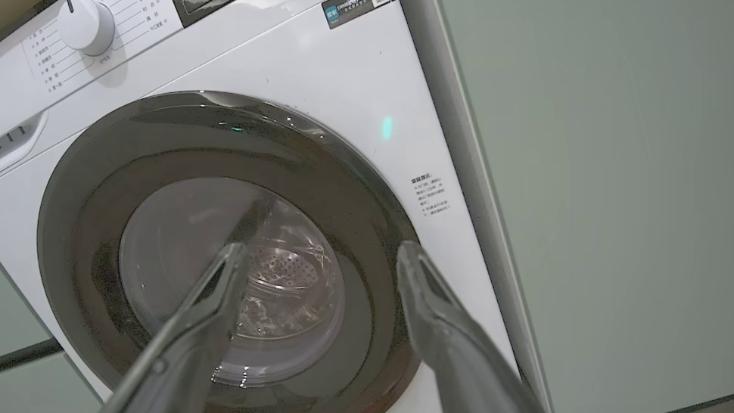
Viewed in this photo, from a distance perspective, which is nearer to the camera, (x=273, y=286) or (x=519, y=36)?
(x=519, y=36)

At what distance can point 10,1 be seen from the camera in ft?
1.211

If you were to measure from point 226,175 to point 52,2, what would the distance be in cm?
30.5

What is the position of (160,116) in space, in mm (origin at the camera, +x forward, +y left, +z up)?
(357, 213, 93)

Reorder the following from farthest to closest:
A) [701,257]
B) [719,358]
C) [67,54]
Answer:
[719,358], [701,257], [67,54]

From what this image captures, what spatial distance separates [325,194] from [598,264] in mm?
334

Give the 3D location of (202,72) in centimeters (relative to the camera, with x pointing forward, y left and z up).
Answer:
(37.3, 17.6, 14.3)

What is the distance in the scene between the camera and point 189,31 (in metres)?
0.362

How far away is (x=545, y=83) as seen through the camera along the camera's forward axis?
1.320 feet

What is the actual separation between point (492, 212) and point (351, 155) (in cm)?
18.5

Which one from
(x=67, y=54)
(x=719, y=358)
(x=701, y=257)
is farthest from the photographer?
(x=719, y=358)

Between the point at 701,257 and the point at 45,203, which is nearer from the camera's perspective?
the point at 45,203

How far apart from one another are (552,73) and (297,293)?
0.386m

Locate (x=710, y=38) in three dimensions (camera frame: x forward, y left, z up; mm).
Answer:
(394, -345, 169)

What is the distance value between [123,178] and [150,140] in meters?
0.065

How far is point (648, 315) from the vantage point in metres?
0.496

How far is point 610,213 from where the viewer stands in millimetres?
450

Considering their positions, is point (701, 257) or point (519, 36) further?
point (701, 257)

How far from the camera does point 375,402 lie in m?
0.479

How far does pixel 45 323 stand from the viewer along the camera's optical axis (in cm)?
48.5

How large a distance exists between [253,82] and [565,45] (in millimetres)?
321

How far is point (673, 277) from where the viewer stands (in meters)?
0.479

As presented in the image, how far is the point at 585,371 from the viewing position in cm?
52.3
